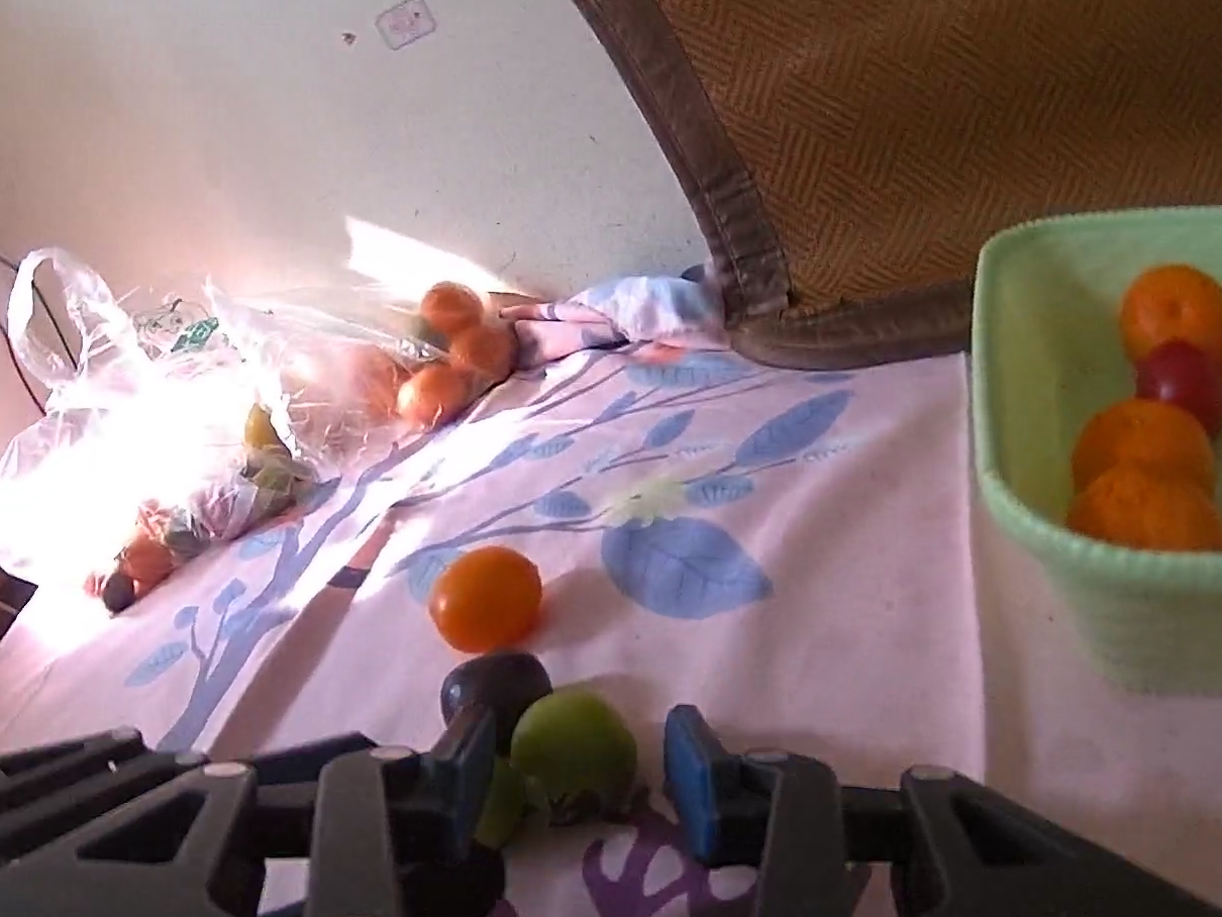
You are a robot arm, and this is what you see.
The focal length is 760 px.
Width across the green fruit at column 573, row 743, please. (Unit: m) I'd say 0.023 metres.
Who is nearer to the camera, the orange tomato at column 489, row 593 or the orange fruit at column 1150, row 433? The orange fruit is closest.
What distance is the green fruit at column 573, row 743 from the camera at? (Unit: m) About 0.159 metres.
